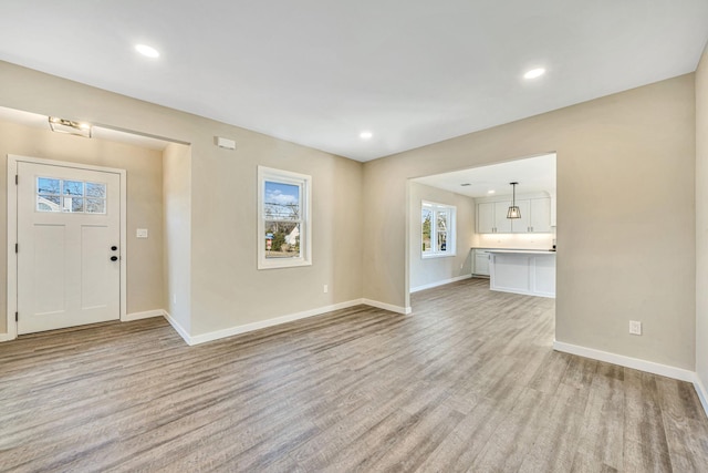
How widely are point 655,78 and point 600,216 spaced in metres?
1.25

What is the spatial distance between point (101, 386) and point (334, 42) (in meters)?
3.34

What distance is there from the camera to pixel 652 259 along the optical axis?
2.58 m

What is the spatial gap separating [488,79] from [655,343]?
2827 millimetres

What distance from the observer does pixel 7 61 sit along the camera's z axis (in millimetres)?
2287

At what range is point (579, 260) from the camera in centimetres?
295

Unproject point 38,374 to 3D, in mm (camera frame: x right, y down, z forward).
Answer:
(-2852, 1249, 2557)

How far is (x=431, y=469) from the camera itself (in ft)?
5.07

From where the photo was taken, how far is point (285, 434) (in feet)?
5.98

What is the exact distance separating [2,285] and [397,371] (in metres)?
4.70

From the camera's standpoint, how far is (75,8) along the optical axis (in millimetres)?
1738

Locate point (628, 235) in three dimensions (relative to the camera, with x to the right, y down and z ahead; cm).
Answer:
(260, -1, 268)

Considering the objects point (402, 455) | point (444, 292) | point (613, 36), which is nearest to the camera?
point (402, 455)

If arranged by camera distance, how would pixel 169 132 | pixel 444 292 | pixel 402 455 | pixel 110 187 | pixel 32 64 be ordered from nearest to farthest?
pixel 402 455 → pixel 32 64 → pixel 169 132 → pixel 110 187 → pixel 444 292

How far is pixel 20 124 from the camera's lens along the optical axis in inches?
137

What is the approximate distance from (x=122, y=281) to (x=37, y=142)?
6.69 ft

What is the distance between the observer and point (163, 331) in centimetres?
372

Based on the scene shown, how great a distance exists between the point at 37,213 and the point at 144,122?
7.09ft

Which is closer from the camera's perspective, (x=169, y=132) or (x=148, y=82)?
(x=148, y=82)

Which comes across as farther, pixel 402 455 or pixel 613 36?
pixel 613 36

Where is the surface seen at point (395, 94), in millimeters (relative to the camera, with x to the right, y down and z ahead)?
(406, -1386, 2771)

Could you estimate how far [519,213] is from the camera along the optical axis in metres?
7.18

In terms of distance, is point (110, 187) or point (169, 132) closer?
point (169, 132)
